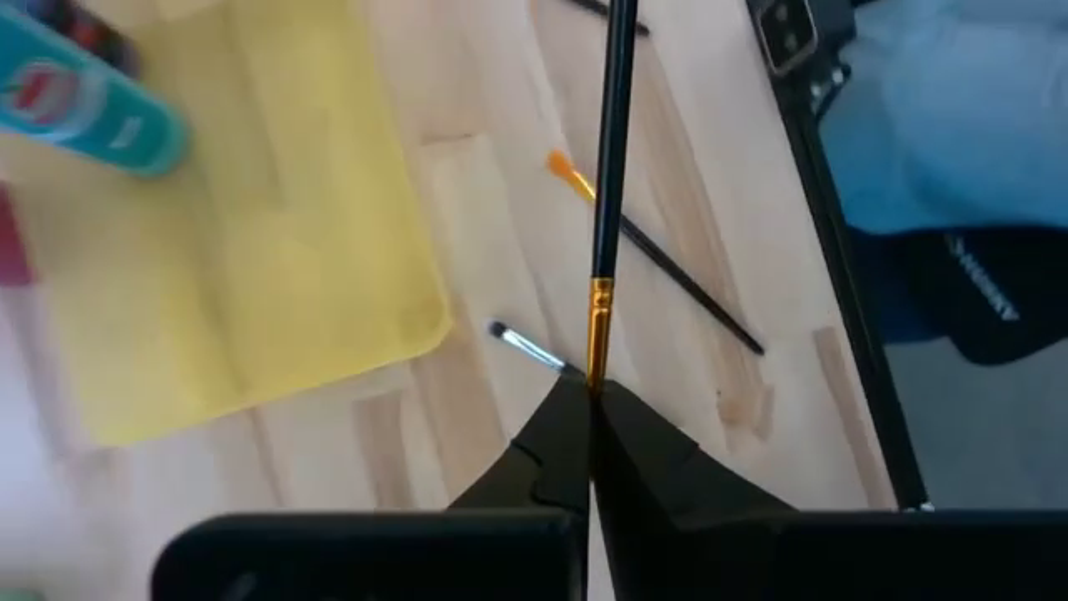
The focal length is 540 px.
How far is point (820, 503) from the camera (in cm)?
34.5
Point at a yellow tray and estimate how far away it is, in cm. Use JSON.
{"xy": [239, 274], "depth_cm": 32.5}
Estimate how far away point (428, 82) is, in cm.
33.6
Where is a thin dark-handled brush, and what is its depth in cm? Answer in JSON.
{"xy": [561, 167], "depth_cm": 33.8}
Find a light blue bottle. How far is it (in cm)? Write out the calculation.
Location: (75, 106)
Edge pixels: (54, 142), (102, 61)
Span in pixels = √((102 − 54)² + (142 − 61)²) = 94 px
Actual span ≈ 4.5 cm
Depth = focal length × actual span ÷ span in pixels = 540 × 4.5 ÷ 94 = 25.9 cm
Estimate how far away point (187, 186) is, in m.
0.325
